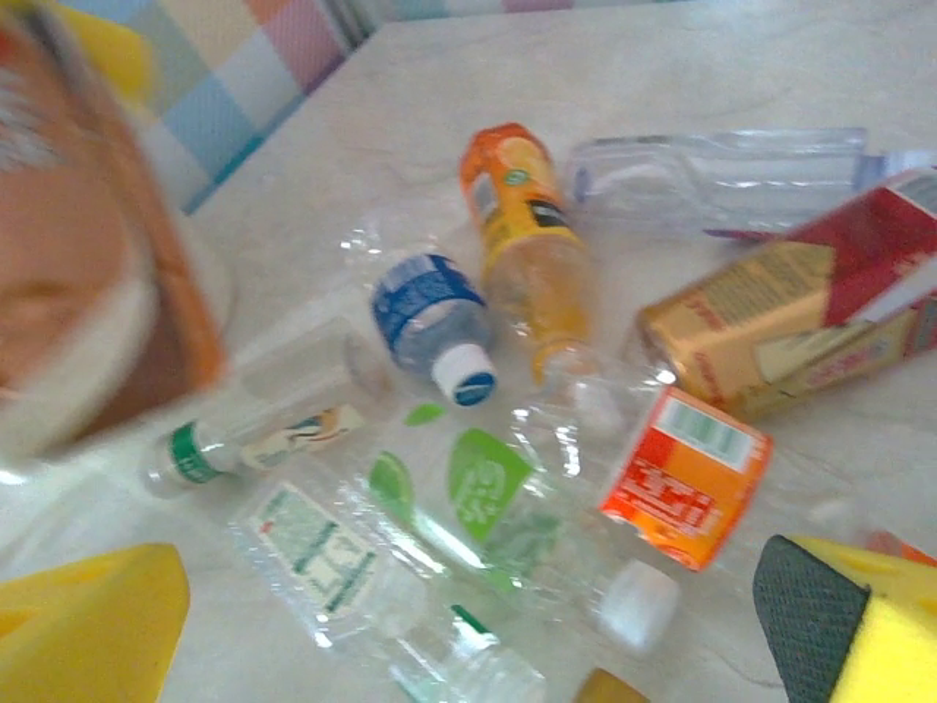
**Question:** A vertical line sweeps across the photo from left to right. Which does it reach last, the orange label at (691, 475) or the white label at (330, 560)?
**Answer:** the orange label

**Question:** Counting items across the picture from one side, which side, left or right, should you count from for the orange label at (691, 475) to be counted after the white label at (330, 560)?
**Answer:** left

